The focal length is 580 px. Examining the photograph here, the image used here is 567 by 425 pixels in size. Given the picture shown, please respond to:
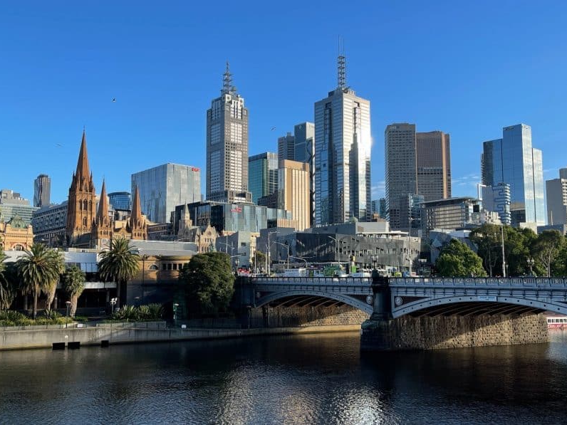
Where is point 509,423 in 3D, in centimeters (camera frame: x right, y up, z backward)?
(1867, -1748, -4876)

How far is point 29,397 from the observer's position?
5545 centimetres

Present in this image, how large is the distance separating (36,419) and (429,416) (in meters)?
33.5

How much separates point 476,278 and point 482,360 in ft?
38.8

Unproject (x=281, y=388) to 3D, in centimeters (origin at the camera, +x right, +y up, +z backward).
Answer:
(-20, -1859, -6179)

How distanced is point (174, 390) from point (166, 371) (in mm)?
10468

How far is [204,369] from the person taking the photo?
2839 inches

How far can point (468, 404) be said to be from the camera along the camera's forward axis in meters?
54.6

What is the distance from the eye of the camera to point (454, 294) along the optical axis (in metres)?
75.3

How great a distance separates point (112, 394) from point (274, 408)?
16579 millimetres

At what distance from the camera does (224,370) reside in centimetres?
7135

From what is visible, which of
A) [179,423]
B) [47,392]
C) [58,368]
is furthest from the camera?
[58,368]

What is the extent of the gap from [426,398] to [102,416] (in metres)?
30.4

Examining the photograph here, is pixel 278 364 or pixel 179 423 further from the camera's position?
pixel 278 364

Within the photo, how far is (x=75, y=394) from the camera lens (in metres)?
57.2

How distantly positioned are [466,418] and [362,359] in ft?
97.7

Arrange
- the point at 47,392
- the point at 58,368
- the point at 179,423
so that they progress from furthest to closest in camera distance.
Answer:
the point at 58,368 > the point at 47,392 > the point at 179,423

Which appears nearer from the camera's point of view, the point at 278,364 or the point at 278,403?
the point at 278,403

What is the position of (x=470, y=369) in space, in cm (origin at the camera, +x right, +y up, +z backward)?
(2280, -1913, -7193)

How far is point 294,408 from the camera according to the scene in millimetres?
53537

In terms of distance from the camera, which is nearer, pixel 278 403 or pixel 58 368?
pixel 278 403

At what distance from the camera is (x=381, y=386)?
205 ft

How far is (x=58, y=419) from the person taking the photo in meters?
48.9
